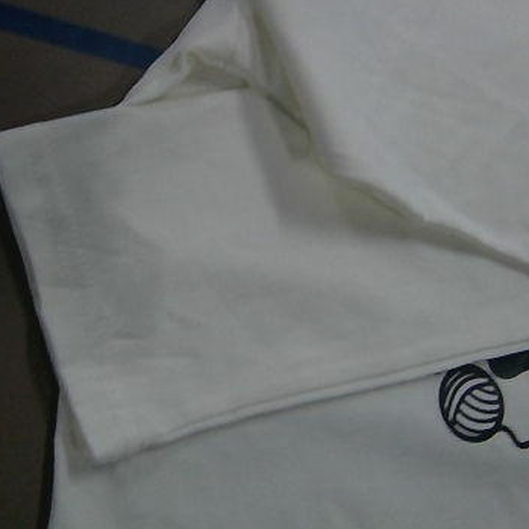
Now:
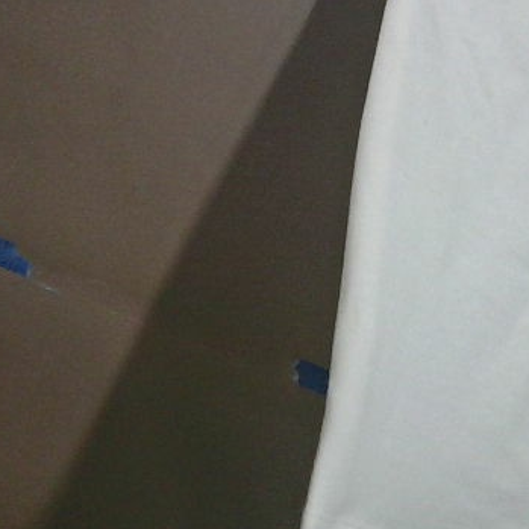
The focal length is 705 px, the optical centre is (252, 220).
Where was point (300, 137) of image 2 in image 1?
out of view
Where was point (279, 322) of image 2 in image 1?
out of view
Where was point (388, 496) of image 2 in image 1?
out of view
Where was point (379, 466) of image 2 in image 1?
out of view
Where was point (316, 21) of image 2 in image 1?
out of view
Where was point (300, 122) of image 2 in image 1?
out of view
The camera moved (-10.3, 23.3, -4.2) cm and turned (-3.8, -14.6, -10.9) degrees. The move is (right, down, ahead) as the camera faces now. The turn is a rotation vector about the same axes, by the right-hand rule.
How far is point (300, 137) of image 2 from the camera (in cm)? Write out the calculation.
Same point in image 1: out of view, so can't triangulate
Depth ≈ 27.5 cm
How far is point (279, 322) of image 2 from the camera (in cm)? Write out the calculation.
Same point in image 1: out of view, so can't triangulate
Depth ≈ 27.2 cm
